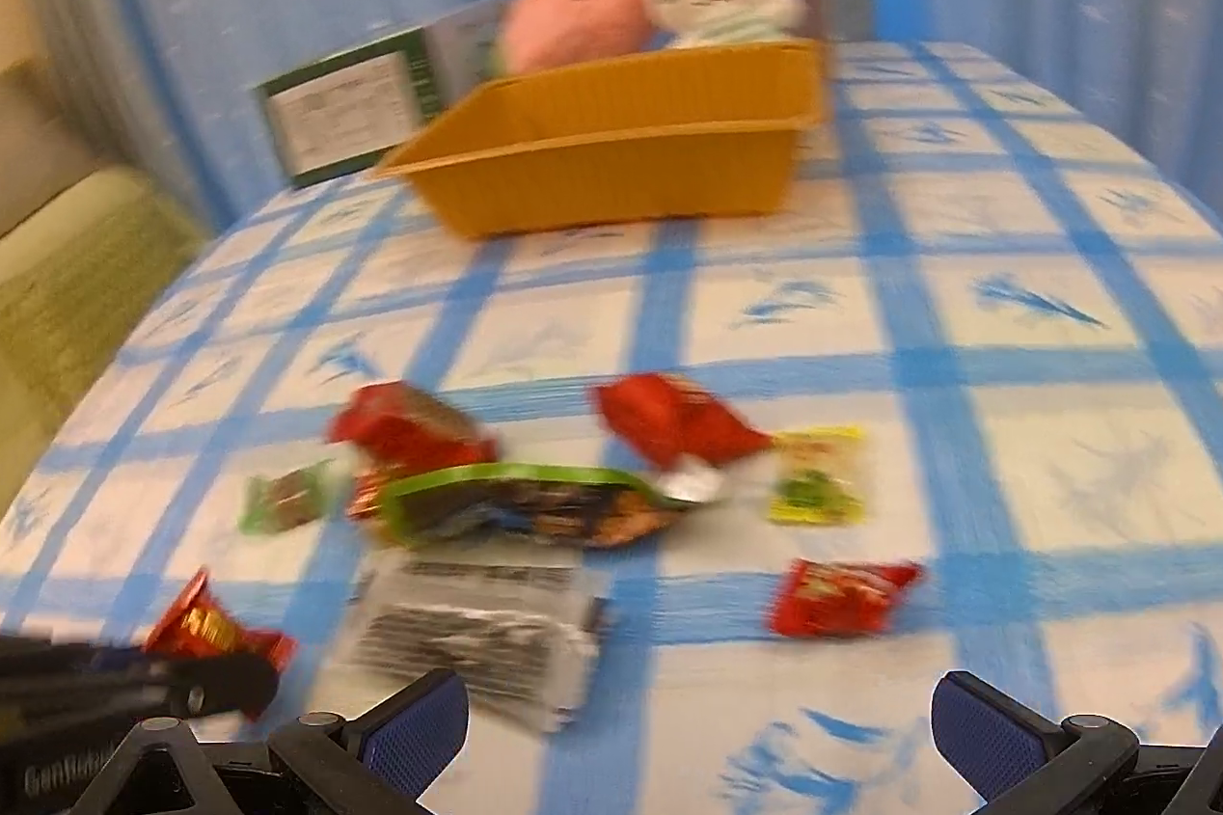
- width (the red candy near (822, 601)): 2.0 cm
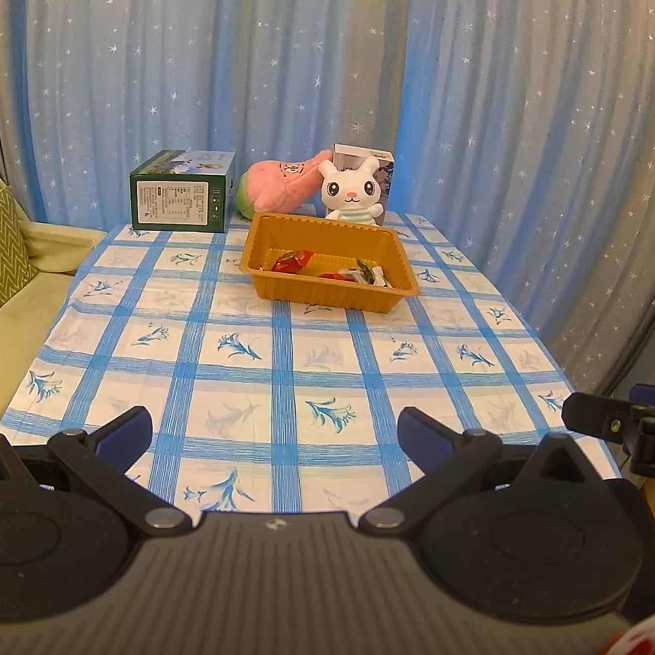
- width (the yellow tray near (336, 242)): 27.3 cm
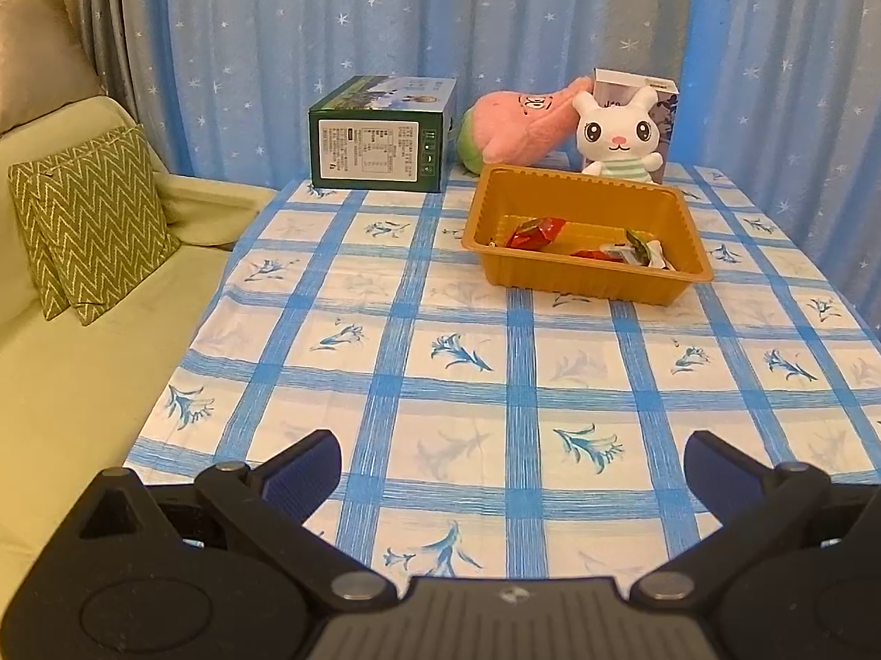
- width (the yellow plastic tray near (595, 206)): 27.2 cm
